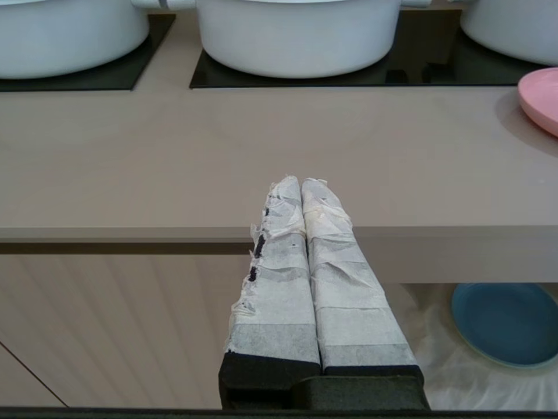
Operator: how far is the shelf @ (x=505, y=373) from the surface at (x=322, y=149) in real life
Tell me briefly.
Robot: Close to 55.0 cm.
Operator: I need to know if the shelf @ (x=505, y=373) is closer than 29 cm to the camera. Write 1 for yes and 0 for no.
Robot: 0
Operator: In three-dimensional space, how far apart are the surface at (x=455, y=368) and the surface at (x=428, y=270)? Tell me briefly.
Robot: Approximately 40.8 cm.
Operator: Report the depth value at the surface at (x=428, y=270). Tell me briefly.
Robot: Maybe 37.6 cm.
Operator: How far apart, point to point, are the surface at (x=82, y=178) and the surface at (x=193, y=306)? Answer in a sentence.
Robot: That's roughly 17.3 cm.
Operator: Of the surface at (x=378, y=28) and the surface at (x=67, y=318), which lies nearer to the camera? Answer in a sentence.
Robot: The surface at (x=67, y=318) is nearer the lens.
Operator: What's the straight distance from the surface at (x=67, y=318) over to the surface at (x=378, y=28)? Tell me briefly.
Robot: Approximately 54.0 cm.
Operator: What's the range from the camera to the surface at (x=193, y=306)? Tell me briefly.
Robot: 40.0 cm or so.
